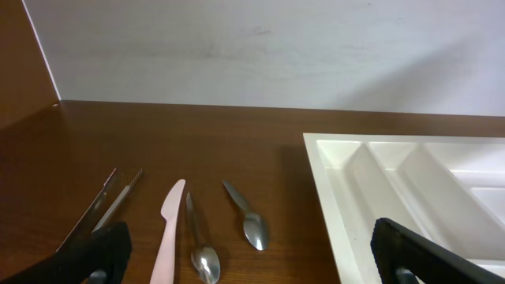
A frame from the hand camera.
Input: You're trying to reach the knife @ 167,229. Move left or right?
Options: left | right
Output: left
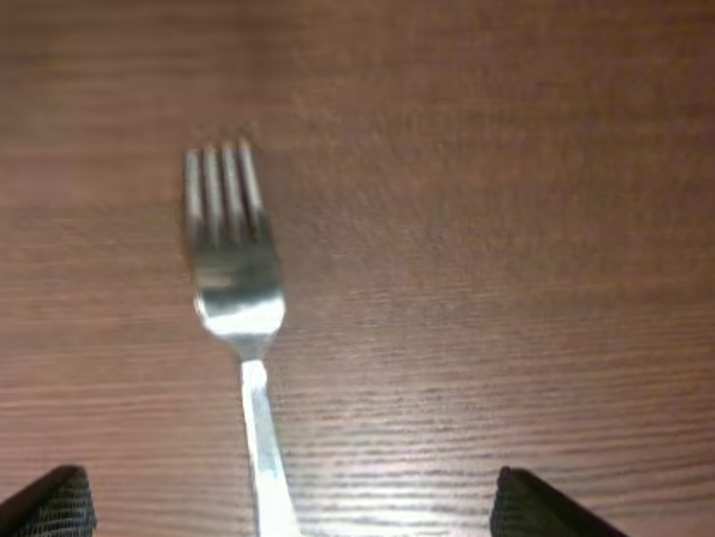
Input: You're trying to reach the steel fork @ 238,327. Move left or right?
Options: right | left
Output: left
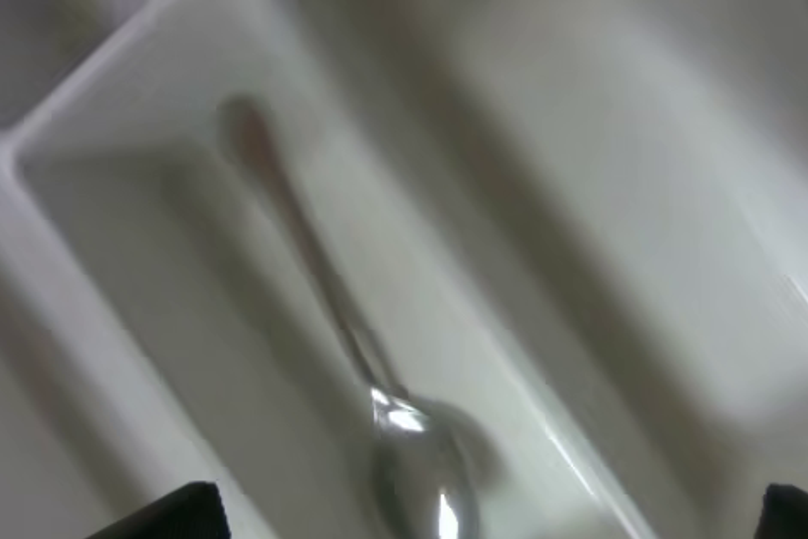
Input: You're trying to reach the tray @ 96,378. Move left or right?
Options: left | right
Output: left
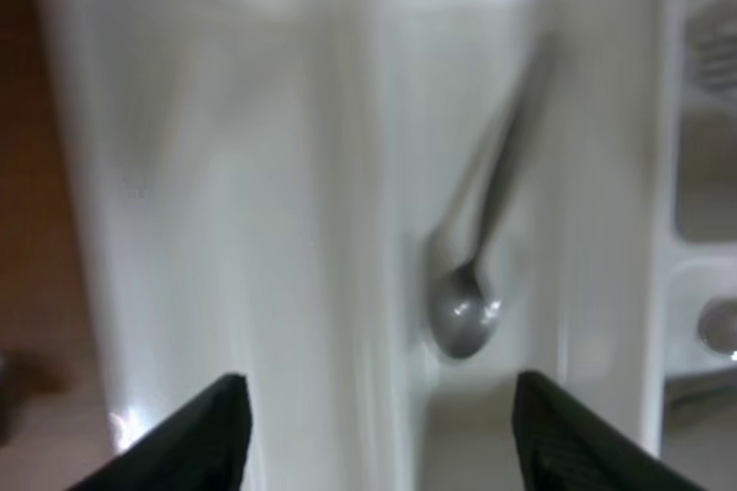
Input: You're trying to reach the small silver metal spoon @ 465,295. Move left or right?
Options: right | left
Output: right
